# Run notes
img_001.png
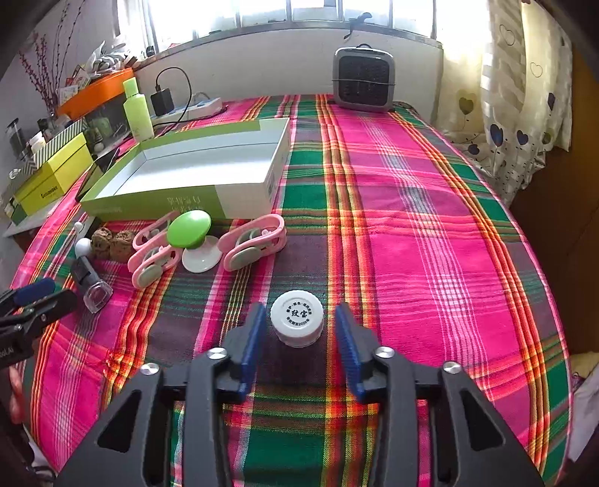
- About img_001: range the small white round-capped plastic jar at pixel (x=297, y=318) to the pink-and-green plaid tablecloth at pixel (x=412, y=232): 0.12 m.
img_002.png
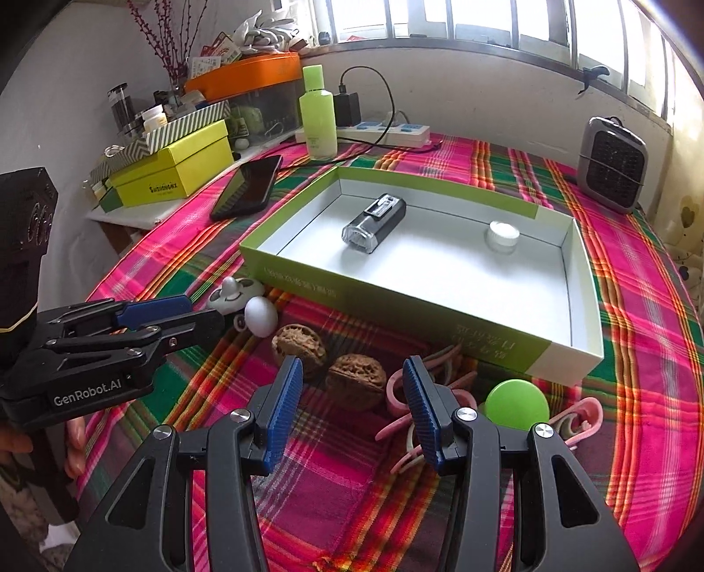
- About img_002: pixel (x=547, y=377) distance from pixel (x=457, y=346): 0.06 m.
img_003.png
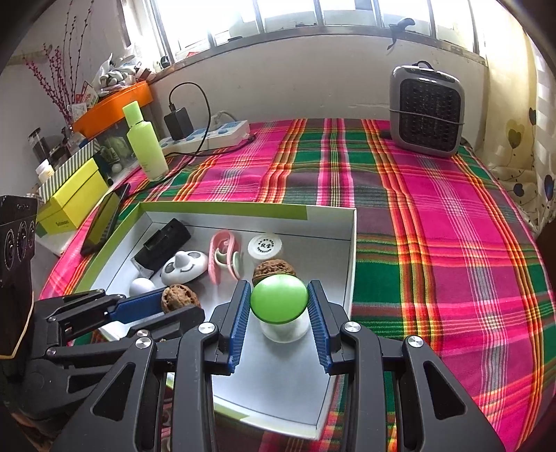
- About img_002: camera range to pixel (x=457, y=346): 0.13 m.
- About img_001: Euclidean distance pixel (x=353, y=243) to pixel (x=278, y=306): 0.08 m.
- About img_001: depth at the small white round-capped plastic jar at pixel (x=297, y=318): 0.11 m.
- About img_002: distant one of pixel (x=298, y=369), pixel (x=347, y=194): Pixel (x=347, y=194).
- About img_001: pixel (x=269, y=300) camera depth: 0.14 m.
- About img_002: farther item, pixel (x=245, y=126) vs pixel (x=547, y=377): Pixel (x=245, y=126).
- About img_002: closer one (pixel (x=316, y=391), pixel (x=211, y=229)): Pixel (x=316, y=391).
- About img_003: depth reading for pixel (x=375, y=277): 0.15 m.
